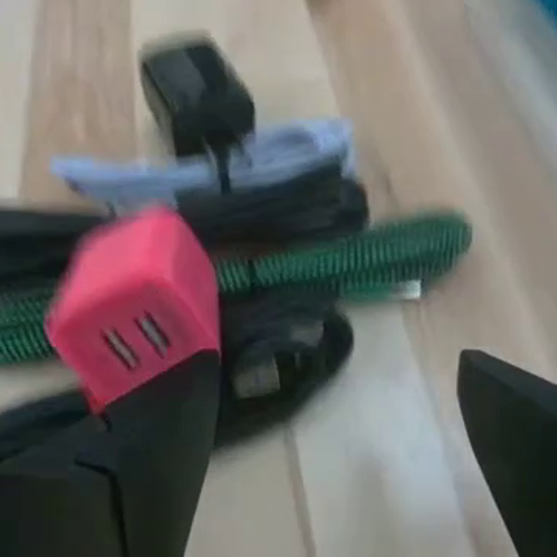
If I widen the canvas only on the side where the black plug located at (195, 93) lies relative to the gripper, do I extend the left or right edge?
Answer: Left.
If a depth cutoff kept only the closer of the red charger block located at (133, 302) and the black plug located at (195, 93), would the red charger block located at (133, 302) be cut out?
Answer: No.
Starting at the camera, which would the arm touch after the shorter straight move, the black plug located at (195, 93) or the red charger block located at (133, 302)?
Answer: The red charger block.
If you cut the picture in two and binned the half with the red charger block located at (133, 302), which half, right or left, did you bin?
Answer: Left.
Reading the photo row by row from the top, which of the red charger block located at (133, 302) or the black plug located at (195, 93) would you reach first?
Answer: The black plug.
